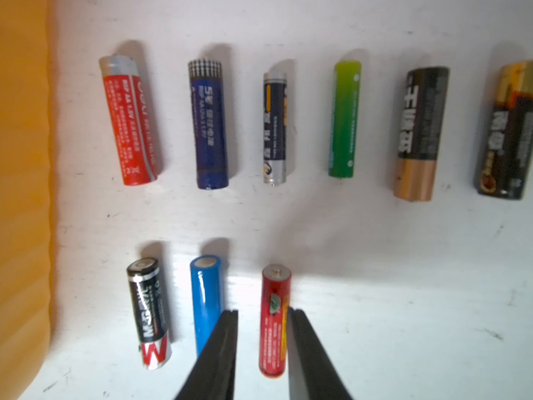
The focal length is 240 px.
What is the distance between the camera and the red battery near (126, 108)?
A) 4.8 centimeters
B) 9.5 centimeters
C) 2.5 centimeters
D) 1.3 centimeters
B) 9.5 centimeters
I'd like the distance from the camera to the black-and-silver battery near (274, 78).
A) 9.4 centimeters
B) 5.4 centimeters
A) 9.4 centimeters
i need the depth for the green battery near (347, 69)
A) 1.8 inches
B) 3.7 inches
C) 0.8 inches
B) 3.7 inches
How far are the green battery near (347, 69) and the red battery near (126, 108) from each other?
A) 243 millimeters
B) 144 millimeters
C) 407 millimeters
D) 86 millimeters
D) 86 millimeters
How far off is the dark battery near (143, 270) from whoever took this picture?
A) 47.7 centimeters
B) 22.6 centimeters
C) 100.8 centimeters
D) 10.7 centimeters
D) 10.7 centimeters
